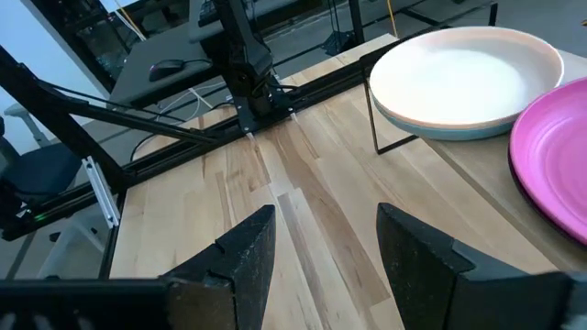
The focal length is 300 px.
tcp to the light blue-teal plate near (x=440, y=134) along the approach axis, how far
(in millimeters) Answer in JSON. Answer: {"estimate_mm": 186}
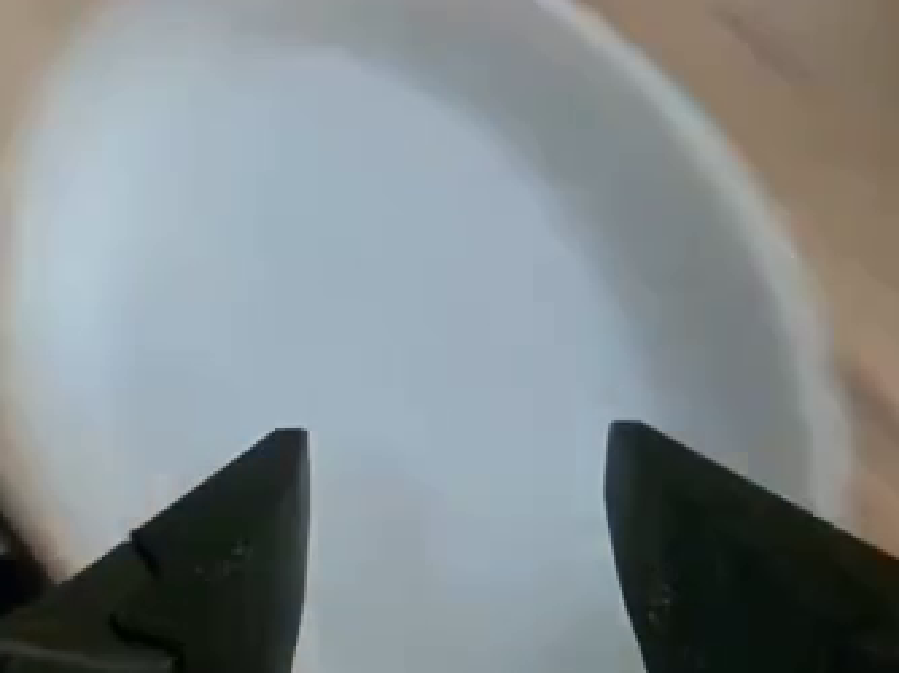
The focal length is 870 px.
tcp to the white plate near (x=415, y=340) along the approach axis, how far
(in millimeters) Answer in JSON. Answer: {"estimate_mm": 72}
